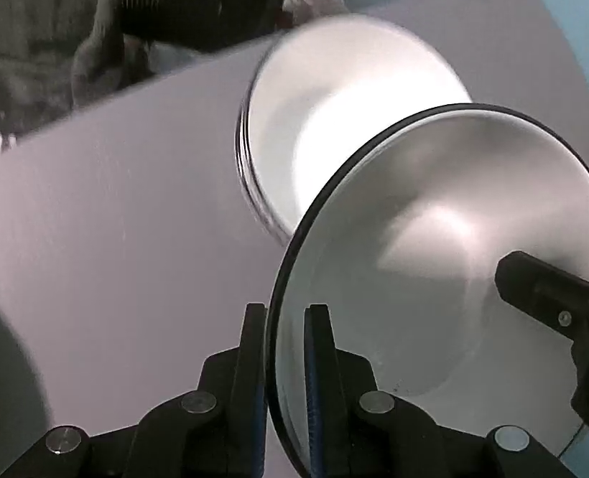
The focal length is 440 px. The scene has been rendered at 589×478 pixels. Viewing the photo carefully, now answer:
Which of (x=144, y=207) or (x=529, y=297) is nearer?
(x=529, y=297)

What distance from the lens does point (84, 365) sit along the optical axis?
0.191 metres

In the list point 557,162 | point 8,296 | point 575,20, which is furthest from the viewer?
point 575,20

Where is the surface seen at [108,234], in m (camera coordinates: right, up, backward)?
(-0.090, 0.001, -0.201)

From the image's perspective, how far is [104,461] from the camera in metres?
0.066

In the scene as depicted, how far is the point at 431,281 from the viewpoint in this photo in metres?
0.138

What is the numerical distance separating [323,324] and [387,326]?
43 millimetres

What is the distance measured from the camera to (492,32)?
27.9 centimetres

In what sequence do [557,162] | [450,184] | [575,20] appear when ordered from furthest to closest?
[575,20] → [450,184] → [557,162]

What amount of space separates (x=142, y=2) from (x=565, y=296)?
0.364 meters

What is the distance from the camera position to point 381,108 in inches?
8.23

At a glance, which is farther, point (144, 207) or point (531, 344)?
point (144, 207)

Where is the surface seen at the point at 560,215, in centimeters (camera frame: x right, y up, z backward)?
(8.1, 0.6, -11.7)

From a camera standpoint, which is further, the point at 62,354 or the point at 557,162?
the point at 62,354

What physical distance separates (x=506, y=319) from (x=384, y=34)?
13.1cm

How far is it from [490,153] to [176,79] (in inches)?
6.62

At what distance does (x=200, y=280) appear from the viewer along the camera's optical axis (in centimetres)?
21.0

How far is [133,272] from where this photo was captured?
20.2cm

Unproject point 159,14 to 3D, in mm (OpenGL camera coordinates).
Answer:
(-117, 192, -332)

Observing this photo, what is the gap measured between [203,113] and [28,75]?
277 mm

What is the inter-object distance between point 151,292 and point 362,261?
0.116 metres

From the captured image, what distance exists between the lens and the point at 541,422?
0.118 metres

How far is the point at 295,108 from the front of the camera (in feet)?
0.652
